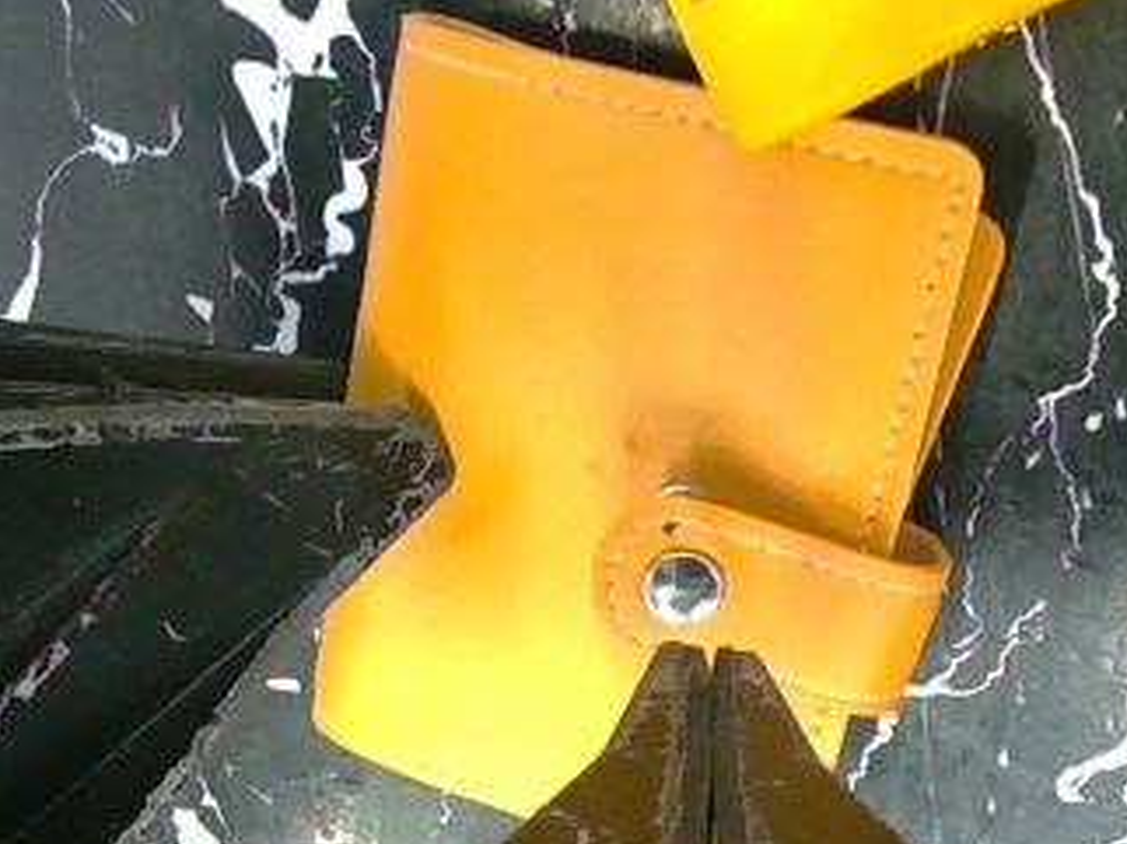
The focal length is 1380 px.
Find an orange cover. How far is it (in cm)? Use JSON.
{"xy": [666, 337], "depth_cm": 16.7}
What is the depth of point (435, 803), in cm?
22.2
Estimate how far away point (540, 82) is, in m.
0.163
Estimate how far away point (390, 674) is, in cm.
19.9
